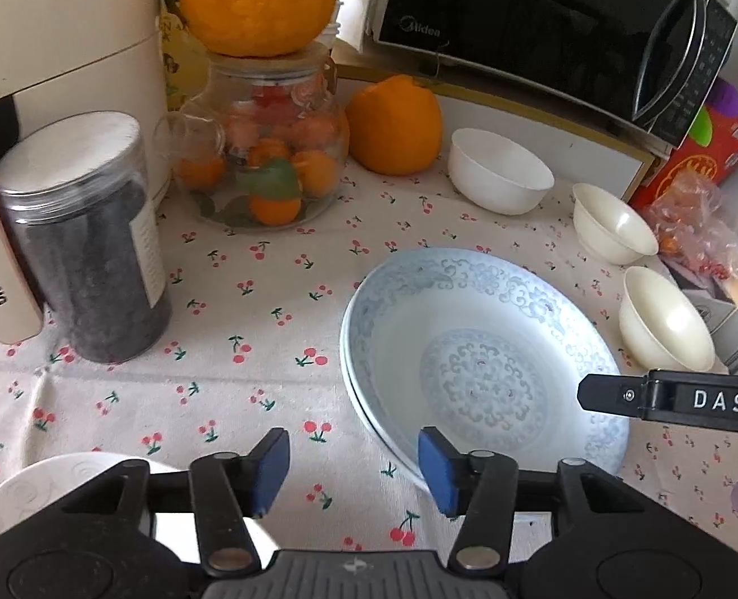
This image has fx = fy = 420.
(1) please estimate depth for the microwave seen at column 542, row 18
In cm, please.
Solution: ~32.3 cm
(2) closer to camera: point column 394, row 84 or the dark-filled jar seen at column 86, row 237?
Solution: The dark-filled jar seen at column 86, row 237
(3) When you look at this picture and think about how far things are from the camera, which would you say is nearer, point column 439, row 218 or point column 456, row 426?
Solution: Point column 456, row 426
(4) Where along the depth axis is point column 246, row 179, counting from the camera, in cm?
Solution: ~27.1 cm
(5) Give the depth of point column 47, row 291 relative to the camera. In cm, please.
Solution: ~15.7 cm
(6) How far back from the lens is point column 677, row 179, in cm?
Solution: ~61.5 cm
